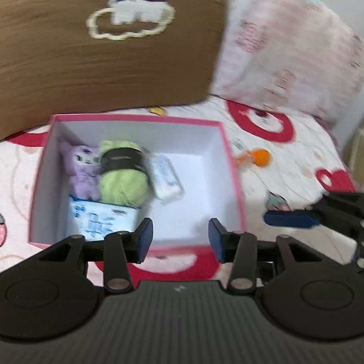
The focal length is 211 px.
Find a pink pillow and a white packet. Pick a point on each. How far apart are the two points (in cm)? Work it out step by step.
Pink pillow: at (289, 56), depth ≈ 43.4 cm
White packet: at (167, 178), depth ≈ 38.2 cm
Offset in the image plane ≈ 44.5 cm
Depth offset = 43.4 - 38.2 = 5.2 cm
Distance = sqrt(offset in the image plane^2 + depth offset^2) = sqrt(44.5^2 + 5.2^2) = 44.8 cm
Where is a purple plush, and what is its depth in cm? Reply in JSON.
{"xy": [82, 169], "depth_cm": 33.1}
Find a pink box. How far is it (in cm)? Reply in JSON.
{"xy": [134, 132], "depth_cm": 35.9}
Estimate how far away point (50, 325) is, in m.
0.037
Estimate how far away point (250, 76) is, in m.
0.471
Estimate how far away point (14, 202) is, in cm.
30.9
